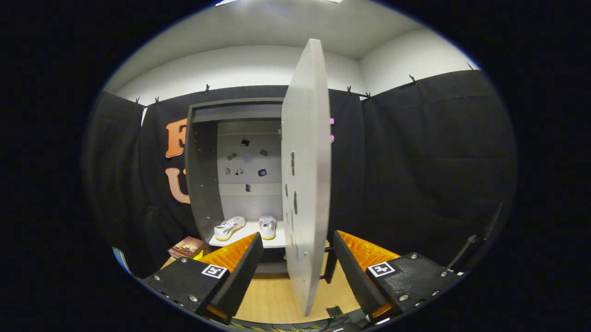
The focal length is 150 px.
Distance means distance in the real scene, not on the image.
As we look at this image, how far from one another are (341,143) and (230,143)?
2.392 ft

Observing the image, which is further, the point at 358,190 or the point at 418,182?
the point at 358,190

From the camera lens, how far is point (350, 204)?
3.500ft

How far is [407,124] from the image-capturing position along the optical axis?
0.720 meters

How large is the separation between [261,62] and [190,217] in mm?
1660

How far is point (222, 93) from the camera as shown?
861 millimetres

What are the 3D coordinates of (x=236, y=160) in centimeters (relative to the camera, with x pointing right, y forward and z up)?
(-32.6, 72.9, 6.7)

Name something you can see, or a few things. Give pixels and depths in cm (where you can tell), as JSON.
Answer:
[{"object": "cabinet door", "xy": [306, 175]}, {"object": "wooden floor", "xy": [273, 299]}, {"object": "shoe cabinet", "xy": [202, 184], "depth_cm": 54.5}]

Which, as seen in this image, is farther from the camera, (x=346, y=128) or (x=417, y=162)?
(x=346, y=128)

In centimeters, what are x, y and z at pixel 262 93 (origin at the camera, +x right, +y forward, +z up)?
(-25.8, 89.9, 62.4)

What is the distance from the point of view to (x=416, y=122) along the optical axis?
65.7cm

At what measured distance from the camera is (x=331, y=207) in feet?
3.455

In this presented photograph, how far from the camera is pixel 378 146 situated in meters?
0.970

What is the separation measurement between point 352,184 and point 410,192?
17.00 inches

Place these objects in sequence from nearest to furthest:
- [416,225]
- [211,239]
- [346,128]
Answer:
[211,239] → [416,225] → [346,128]

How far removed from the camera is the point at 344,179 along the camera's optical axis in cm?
104.6

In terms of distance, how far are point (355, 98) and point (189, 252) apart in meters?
1.665

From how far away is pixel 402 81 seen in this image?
31.73 inches
